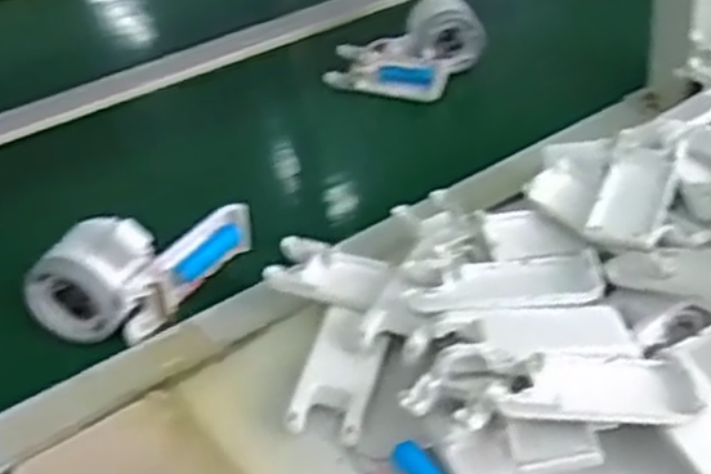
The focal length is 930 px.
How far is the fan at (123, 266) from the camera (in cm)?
56.7
